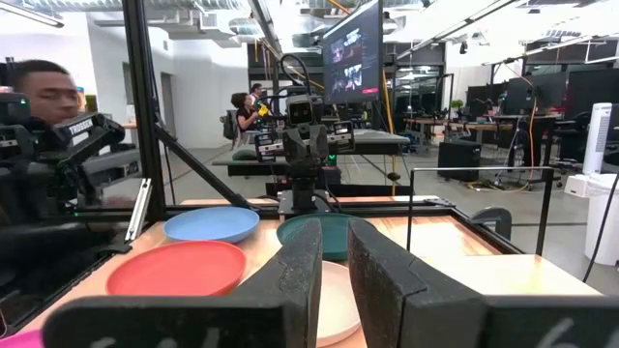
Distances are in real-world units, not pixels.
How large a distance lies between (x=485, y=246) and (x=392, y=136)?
0.790 m

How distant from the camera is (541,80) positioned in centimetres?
405.4

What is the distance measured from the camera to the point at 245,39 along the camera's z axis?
500.2cm

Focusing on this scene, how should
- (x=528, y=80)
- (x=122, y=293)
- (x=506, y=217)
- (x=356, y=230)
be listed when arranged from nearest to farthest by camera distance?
(x=356, y=230) → (x=122, y=293) → (x=506, y=217) → (x=528, y=80)

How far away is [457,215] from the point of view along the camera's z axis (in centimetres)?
74.5

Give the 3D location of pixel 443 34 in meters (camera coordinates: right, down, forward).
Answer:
(2.152, -2.255, 4.926)

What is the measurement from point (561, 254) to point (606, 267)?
261 mm

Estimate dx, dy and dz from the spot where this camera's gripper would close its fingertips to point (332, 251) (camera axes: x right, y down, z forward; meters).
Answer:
(0.033, 0.115, 0.447)

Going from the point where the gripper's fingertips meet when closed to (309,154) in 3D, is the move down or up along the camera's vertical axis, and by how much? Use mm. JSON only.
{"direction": "up", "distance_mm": 60}

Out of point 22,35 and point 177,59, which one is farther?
point 177,59

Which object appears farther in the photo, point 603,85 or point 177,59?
point 177,59

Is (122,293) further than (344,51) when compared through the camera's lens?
No

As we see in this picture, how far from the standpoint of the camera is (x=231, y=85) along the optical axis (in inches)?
203.96

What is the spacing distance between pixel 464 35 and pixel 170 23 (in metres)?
4.666

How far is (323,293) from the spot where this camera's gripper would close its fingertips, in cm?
38.6

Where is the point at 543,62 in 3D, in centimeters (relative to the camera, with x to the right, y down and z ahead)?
(365.8, -177.6, 481.6)

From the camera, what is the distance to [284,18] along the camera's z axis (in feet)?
15.926

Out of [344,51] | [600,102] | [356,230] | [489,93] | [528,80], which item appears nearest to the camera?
[356,230]

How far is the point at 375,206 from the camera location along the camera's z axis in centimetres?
82.6

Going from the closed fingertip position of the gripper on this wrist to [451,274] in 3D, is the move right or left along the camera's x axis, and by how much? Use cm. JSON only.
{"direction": "right", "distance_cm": 17.8}

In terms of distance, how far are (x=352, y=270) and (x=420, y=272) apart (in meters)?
0.032

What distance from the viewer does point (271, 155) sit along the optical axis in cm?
59.6

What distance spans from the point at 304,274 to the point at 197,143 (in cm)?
561.8

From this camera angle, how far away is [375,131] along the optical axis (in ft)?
4.944

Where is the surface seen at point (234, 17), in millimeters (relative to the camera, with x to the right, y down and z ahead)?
(-1145, -2490, 4885)

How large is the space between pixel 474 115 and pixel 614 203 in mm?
2902

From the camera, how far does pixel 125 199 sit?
2.739 ft
